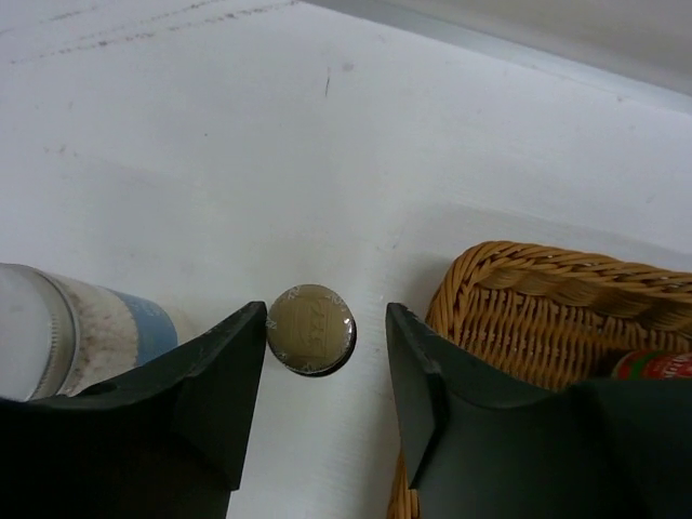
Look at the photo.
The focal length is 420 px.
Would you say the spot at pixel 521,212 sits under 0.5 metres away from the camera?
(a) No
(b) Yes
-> b
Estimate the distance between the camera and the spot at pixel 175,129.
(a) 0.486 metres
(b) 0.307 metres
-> b
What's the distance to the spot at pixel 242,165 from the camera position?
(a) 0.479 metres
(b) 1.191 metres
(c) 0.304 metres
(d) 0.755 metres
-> c
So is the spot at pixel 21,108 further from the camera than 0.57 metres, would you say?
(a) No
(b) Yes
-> a
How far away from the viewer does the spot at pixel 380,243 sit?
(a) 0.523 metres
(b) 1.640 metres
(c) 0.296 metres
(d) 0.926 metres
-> c
